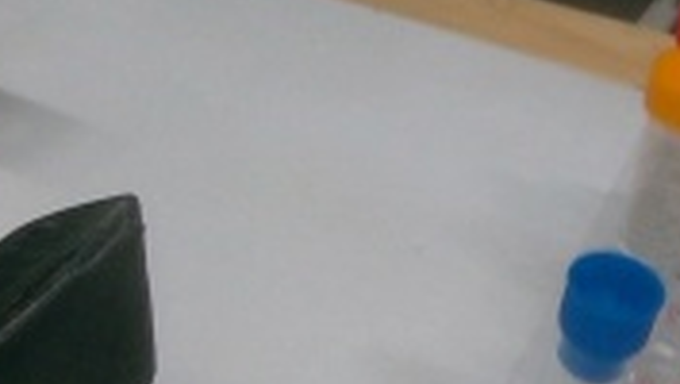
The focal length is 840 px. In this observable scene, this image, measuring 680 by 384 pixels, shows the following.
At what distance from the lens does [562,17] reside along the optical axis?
48.0cm

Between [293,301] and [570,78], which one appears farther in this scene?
[570,78]

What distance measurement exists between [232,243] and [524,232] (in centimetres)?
10.8

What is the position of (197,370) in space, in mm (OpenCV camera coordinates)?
(-43, 56, 269)

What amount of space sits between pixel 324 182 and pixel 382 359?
9.1 cm

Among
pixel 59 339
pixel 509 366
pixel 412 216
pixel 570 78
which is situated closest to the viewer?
pixel 59 339

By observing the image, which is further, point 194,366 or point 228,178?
point 228,178

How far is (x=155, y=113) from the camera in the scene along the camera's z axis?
375mm

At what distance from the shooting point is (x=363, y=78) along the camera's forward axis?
395 mm

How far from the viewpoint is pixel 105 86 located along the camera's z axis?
1.284 feet

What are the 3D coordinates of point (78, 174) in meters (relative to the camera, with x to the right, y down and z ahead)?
(-0.101, -0.007, 0.344)

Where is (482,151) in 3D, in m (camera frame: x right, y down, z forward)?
(0.061, -0.017, 0.351)

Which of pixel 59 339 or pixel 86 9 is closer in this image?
pixel 59 339

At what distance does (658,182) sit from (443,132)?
0.176 m

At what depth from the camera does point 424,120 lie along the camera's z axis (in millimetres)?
368

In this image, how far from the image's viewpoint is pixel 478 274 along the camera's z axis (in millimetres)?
297

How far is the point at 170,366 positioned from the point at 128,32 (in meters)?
0.212

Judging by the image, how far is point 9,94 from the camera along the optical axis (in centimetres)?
38.6

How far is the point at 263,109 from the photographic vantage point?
1.234 ft

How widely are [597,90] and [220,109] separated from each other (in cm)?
17.4

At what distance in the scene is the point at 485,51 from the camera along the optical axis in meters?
0.413

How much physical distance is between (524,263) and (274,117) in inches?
5.20

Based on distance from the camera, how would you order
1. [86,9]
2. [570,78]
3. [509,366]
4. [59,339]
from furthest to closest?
[86,9]
[570,78]
[509,366]
[59,339]
